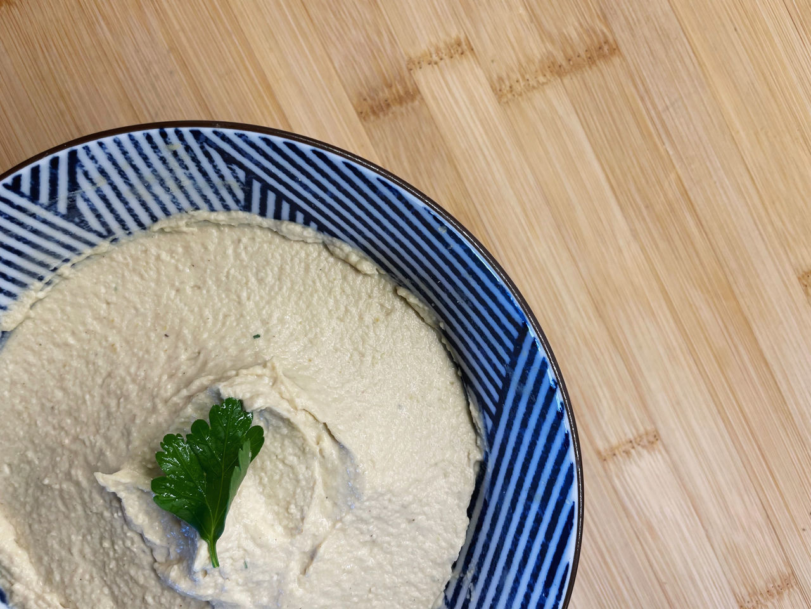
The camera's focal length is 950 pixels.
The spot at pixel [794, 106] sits 11 inches from the camera.
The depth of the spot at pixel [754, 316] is 11 inches.
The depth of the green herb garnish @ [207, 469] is 9 inches.
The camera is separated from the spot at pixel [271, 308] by 10 inches.
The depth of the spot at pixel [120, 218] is 10 inches.
